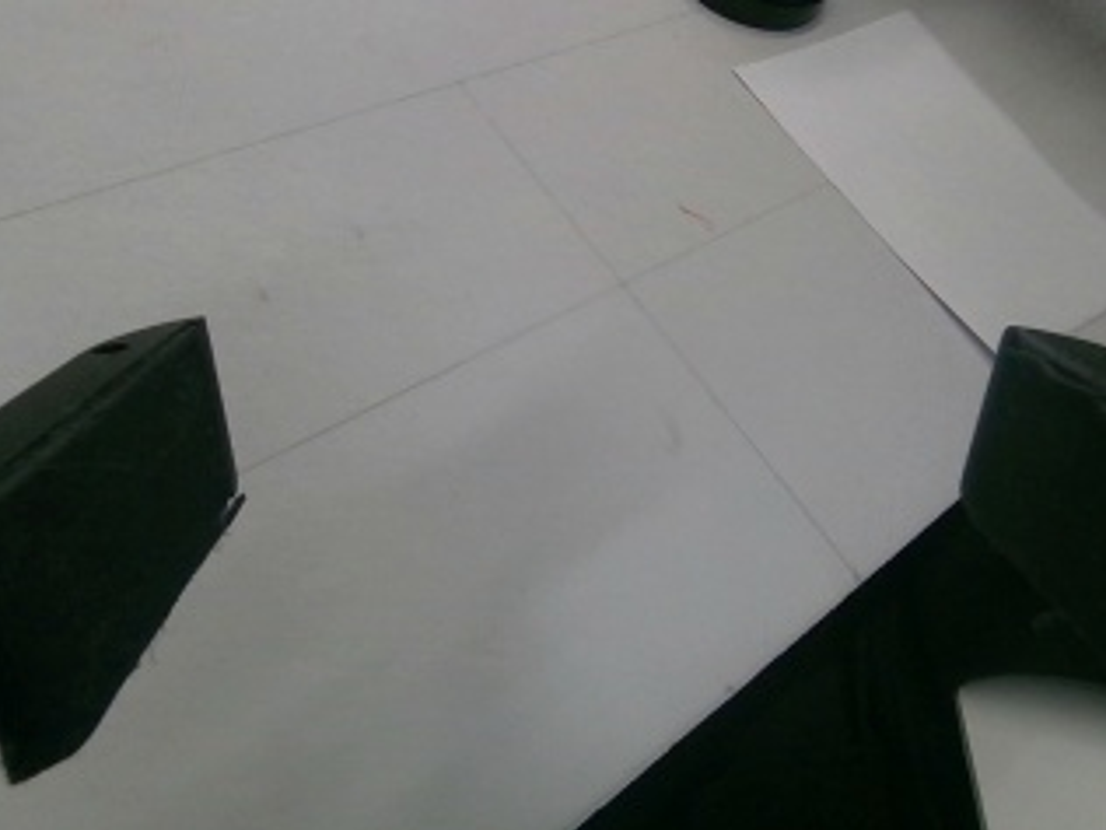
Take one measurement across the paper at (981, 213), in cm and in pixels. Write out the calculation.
True size ≈ 14.7 cm
Edges: (816, 46), (1086, 320)
Apparent size = √((1086 − 816)² + (320 − 46)²) = 385 px
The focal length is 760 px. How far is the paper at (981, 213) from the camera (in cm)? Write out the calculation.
Distance from the camera = focal length × true size / apparent size = 760 × 14.7 / 385 = 29.0 cm
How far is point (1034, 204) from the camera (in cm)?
29.1
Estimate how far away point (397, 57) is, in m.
0.251
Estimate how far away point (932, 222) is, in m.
0.273
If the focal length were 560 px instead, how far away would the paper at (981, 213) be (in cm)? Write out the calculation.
Distance from the camera = focal length × true size / apparent size = 560 × 14.7 / 385 = 21.4 cm
